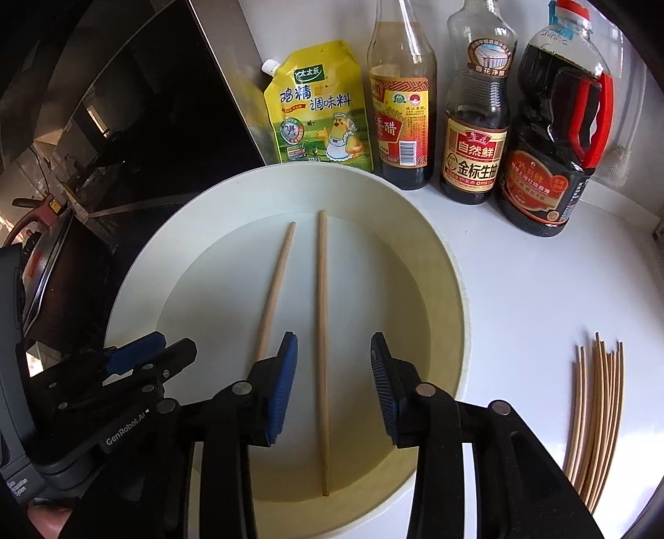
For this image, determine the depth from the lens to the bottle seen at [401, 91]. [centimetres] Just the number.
16.9
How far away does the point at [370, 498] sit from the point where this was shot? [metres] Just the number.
0.091
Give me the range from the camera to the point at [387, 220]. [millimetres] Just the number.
194
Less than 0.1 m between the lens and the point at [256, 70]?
nope
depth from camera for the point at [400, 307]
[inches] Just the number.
7.3
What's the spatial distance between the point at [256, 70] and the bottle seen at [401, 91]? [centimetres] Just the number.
18.6
